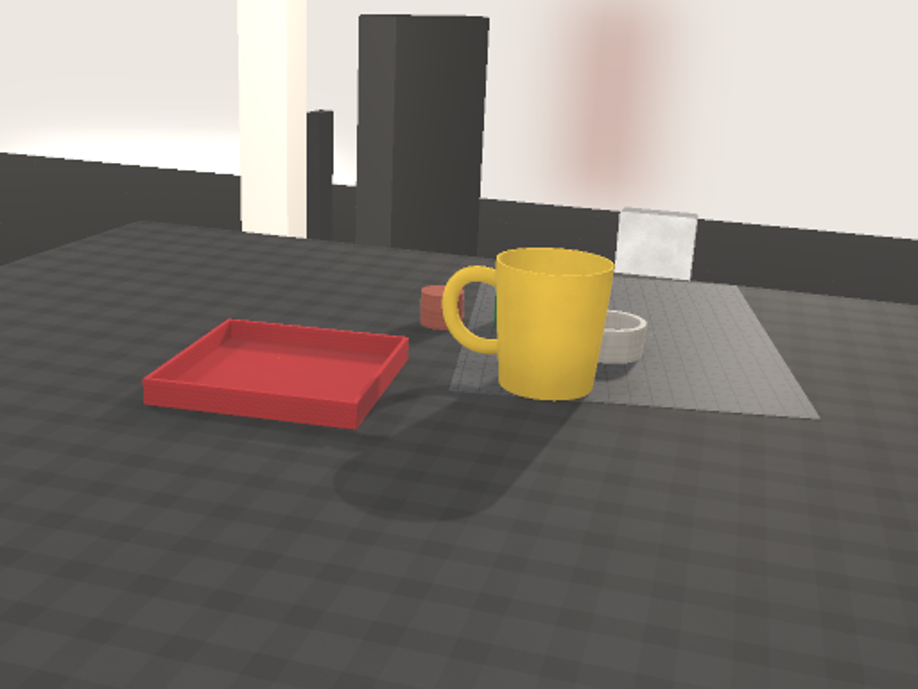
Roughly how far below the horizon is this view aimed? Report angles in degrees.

18 degrees

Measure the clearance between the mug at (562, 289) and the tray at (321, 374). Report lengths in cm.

3.1 cm

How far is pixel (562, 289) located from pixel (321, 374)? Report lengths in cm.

16.1 cm

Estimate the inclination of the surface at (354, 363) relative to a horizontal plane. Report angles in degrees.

0 degrees

